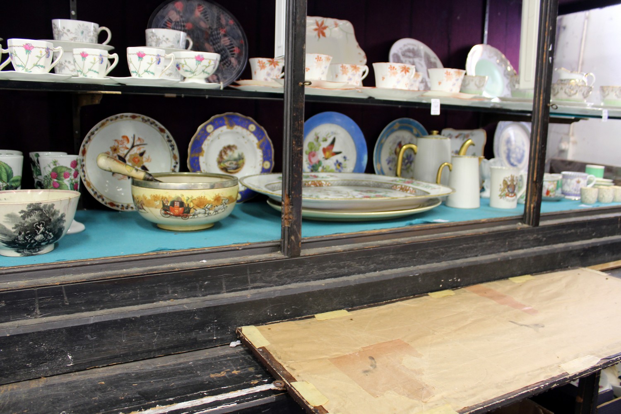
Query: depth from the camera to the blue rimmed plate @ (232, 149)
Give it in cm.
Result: 187.1
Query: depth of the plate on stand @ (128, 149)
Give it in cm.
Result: 174.0
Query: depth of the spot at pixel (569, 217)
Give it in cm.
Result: 192.4
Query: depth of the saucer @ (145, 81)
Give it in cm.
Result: 146.0
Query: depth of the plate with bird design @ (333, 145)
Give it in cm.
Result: 202.6
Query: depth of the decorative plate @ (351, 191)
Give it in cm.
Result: 185.8
